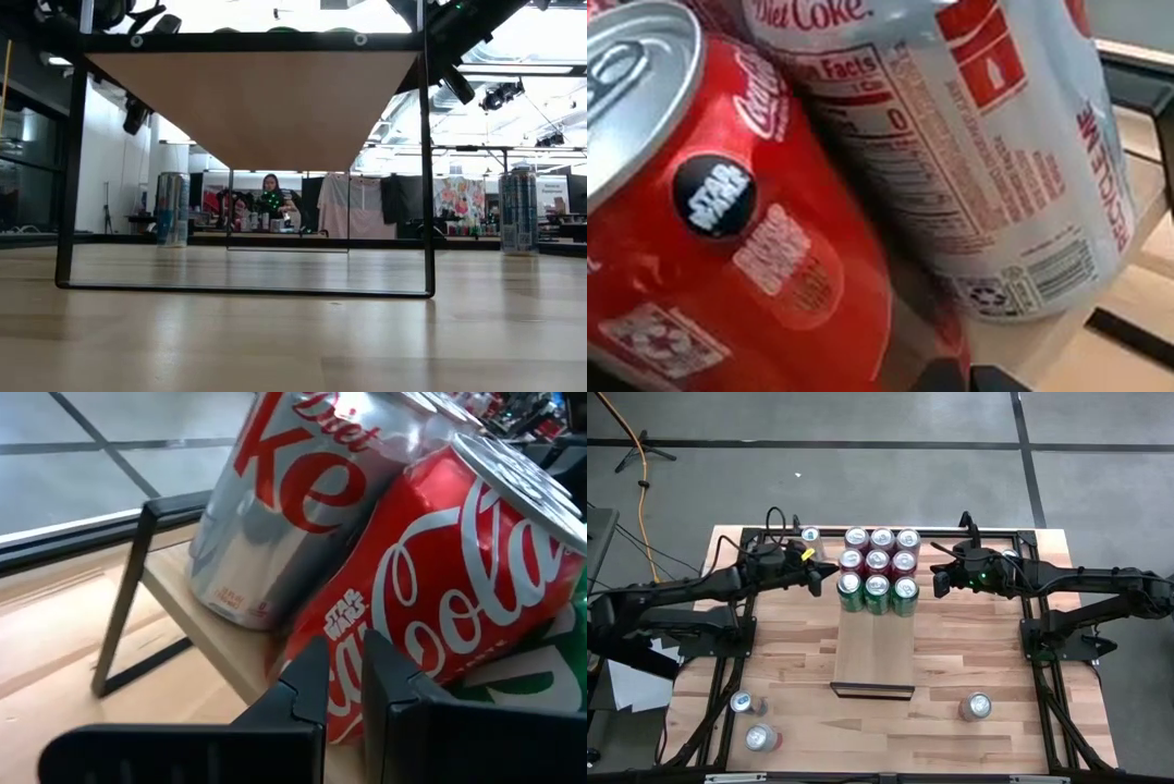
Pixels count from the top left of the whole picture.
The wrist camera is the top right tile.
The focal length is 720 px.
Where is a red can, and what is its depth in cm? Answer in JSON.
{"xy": [680, 247], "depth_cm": 11.2}
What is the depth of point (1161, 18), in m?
1.671
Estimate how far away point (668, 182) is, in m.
0.109
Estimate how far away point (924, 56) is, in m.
0.125
